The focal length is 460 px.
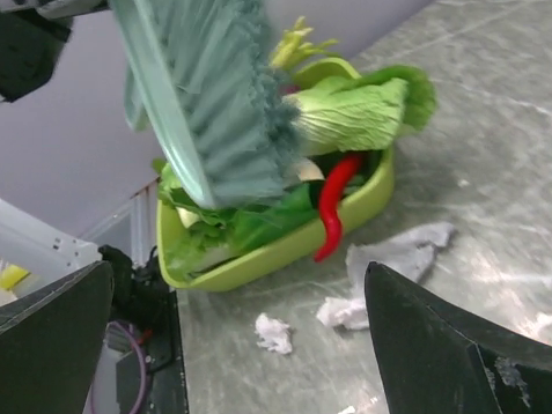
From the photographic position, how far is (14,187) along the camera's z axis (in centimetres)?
84.0

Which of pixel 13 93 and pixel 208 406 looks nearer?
pixel 13 93

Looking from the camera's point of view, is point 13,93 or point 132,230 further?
point 132,230

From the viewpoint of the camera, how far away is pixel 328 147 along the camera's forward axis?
1.763 feet

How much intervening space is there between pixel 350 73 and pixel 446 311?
562 millimetres

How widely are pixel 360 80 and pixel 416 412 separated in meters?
0.446

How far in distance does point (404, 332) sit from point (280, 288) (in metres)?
0.498

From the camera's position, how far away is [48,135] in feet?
2.569

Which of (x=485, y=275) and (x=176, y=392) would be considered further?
(x=176, y=392)

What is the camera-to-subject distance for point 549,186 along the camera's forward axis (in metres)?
0.482

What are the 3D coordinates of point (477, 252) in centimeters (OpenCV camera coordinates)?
(21.2, 4.8, 48.8)

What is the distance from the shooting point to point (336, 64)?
65.5cm

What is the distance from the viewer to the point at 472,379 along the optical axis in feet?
0.253

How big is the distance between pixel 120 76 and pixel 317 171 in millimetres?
386

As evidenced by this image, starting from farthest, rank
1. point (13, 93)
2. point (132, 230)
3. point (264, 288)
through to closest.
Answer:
point (132, 230)
point (264, 288)
point (13, 93)

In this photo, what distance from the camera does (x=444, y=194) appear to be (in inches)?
21.40

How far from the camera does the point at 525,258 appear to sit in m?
0.458

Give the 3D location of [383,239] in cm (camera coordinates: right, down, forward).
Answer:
(13.0, 4.0, 55.7)

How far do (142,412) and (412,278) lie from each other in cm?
40.8

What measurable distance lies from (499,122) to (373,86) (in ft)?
0.580

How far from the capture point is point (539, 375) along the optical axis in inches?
2.45

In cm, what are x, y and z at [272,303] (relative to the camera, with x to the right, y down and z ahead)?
(-0.5, 12.7, 59.7)

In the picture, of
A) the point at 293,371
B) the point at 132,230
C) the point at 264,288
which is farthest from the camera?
the point at 132,230
